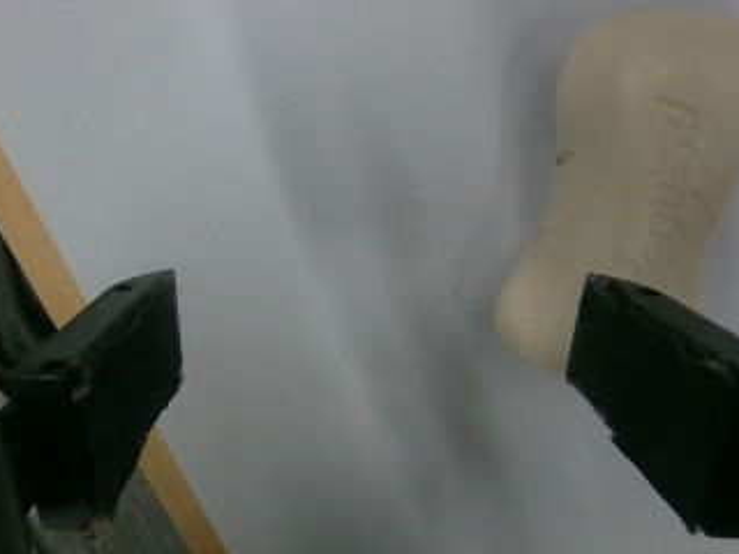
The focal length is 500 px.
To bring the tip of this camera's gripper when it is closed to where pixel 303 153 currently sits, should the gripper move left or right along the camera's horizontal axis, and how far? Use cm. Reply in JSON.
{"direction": "left", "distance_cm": 1.9}

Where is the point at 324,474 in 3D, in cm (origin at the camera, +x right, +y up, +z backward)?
(-1.7, -7.4, -18.8)

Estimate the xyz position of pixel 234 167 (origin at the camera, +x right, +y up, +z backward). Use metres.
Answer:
(-0.042, 0.034, -0.154)

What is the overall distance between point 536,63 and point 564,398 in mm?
107

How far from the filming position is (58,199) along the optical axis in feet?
0.518

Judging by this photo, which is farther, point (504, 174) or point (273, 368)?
point (273, 368)

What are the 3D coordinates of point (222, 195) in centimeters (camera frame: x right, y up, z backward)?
(-4.7, 2.6, -15.7)

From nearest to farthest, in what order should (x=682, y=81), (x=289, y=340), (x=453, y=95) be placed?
1. (x=682, y=81)
2. (x=453, y=95)
3. (x=289, y=340)

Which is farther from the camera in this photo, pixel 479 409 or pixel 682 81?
pixel 479 409

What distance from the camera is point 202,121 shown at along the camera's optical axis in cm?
15.0

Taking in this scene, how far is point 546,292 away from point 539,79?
0.197 ft

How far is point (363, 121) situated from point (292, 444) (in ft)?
0.384

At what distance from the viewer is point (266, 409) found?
180 mm

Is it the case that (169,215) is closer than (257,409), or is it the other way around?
(169,215)

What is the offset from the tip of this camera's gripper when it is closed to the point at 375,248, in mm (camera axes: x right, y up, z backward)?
(3, 16, -48)

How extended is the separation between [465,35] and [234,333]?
0.386 feet

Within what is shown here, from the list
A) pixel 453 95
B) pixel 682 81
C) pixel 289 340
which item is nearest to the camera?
pixel 682 81

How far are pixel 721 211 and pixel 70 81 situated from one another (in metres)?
0.183

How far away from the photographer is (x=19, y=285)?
201 millimetres

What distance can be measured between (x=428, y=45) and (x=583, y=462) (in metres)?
0.149

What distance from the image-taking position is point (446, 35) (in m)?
0.142

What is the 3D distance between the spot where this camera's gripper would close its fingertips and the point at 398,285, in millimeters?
53

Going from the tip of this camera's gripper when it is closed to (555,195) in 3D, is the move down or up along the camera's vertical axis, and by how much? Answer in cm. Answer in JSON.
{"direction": "up", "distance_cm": 2.8}

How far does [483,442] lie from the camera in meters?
0.182

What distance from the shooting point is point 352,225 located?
0.159 metres

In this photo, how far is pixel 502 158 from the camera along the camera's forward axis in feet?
0.499

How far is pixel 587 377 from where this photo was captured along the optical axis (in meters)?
0.093
